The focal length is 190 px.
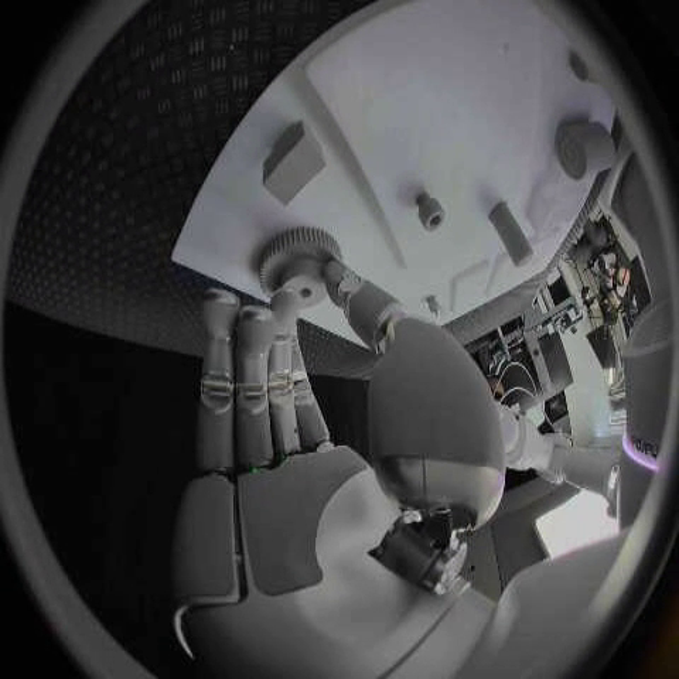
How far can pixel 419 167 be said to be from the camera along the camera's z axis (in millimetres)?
73

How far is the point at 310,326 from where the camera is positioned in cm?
22.8

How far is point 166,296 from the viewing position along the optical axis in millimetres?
122

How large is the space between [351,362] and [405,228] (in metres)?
0.328

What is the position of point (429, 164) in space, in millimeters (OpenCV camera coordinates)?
(46, -68, 72)

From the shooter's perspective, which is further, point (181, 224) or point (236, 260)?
point (236, 260)

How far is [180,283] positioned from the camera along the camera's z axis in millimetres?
118

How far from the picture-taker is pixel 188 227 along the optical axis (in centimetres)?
8.3

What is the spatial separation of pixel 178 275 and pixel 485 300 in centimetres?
43.8

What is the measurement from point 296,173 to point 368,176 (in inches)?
1.44

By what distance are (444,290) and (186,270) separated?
0.273m

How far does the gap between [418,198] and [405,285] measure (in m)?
0.106

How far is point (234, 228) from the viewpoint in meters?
0.095

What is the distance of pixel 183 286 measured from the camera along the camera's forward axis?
12.1 centimetres

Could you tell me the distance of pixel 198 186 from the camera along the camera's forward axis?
0.230ft

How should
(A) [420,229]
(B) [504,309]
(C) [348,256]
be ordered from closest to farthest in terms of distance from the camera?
(A) [420,229]
(C) [348,256]
(B) [504,309]

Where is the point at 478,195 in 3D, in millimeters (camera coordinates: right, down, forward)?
(92, -73, 88)

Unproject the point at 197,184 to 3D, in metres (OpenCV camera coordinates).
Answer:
(-0.070, -0.063, 0.069)

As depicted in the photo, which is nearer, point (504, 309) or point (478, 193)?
point (478, 193)

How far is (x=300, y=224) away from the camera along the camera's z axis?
106 mm

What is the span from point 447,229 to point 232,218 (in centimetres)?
14.1

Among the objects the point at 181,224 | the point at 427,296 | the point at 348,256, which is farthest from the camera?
the point at 427,296

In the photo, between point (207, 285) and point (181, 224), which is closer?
point (181, 224)
